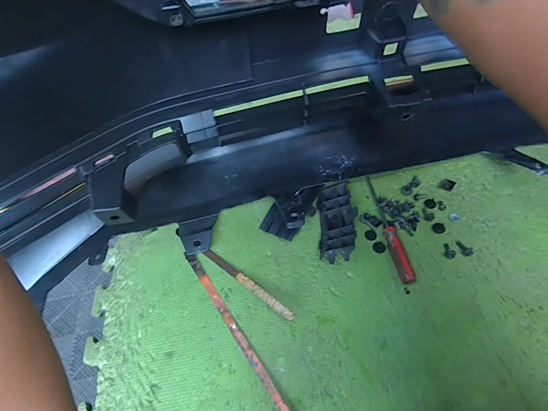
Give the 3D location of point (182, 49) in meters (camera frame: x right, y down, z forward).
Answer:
(-0.123, -0.211, 0.419)

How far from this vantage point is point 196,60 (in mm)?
438

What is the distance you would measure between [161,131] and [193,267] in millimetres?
208

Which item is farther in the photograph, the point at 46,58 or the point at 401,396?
the point at 401,396

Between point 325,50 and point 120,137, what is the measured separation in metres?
0.338

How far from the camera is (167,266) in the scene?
49.1 centimetres

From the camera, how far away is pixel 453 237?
1.694 feet

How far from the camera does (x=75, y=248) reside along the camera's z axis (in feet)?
1.787

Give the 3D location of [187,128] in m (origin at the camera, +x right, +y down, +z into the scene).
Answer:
(-0.126, -0.112, 0.453)

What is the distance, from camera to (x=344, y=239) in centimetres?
47.8

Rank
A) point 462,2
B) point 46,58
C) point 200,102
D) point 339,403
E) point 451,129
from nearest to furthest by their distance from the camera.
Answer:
point 462,2
point 46,58
point 339,403
point 200,102
point 451,129

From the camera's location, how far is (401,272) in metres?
0.477

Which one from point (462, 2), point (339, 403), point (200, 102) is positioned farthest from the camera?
point (200, 102)

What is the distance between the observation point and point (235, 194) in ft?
1.802

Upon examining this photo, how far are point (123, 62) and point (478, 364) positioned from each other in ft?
2.065

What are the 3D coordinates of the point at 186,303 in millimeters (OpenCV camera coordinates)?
(-129, 144, 454)

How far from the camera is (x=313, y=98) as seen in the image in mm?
493

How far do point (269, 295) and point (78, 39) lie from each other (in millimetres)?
403

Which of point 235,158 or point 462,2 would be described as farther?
point 235,158

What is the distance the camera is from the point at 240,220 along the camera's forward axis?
1.754 ft

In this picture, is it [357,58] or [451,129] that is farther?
[451,129]

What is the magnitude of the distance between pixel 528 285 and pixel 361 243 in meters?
0.250

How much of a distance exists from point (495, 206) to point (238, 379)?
0.503 m
